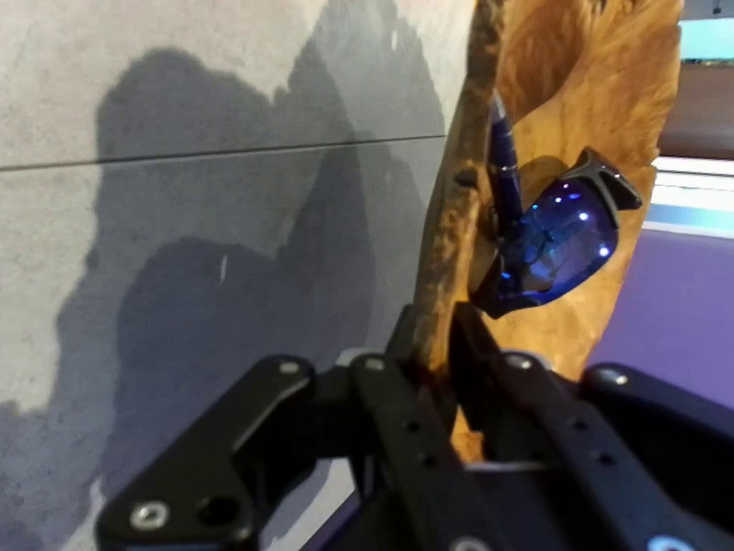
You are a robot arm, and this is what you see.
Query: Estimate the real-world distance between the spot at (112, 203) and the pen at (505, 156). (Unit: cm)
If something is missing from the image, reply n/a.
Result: From the spot at (112, 203) to the pen at (505, 156) it is 13 centimeters.
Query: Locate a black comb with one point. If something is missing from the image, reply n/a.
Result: n/a
